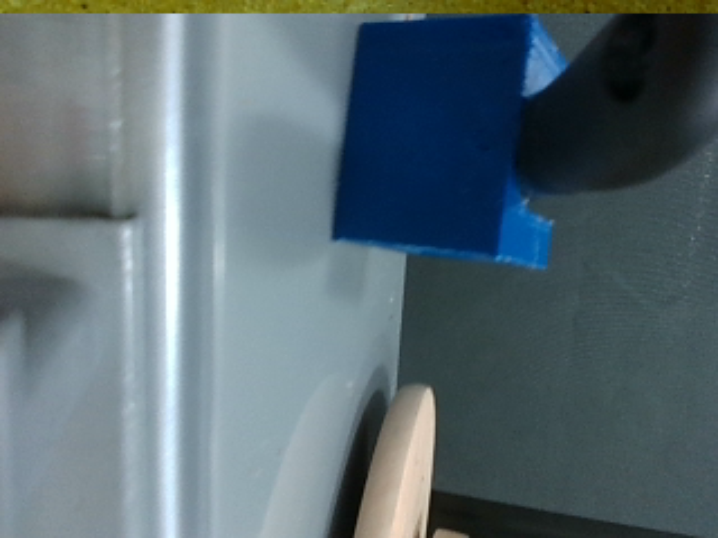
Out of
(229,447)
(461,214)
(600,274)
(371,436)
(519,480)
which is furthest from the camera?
(519,480)

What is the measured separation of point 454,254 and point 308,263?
1.31 inches

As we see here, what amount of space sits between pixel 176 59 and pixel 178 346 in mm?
39

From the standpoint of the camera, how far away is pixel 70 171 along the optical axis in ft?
0.286

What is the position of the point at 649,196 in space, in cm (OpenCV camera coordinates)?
(15.5, -3.9, 38.3)

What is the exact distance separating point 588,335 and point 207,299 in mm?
345

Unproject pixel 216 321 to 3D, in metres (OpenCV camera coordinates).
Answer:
(-0.023, 0.008, 0.104)

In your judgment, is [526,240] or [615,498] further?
[615,498]

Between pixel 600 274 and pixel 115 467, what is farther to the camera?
pixel 600 274

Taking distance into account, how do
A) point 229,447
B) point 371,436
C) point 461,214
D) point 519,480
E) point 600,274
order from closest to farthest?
point 229,447 < point 461,214 < point 371,436 < point 600,274 < point 519,480

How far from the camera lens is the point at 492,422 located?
440mm

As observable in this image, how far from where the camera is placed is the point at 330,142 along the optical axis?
14.7 cm

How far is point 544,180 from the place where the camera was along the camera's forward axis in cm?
12.8

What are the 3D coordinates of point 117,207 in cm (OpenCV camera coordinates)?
(-3.2, -0.8, 8.9)

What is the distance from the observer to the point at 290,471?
0.485 feet

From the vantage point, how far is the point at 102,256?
90 millimetres

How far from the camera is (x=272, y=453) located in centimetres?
13.5

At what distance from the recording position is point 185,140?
91 mm

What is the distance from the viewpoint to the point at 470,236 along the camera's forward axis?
14.1 centimetres

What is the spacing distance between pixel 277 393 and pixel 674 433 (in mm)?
347

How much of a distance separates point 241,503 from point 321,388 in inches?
1.82

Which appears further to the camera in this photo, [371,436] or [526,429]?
[526,429]
